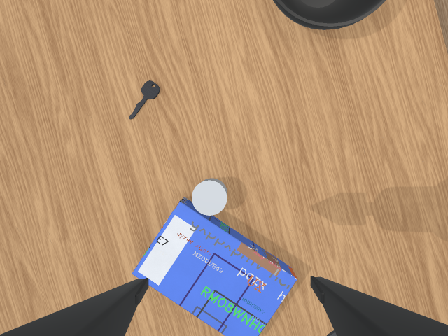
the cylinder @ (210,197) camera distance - 12.1 inches
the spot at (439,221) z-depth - 13.2 inches
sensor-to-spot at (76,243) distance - 13.7 inches
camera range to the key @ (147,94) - 13.3 inches
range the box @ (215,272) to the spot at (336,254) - 5.7 inches
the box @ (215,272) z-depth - 12.2 inches
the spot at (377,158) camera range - 13.2 inches
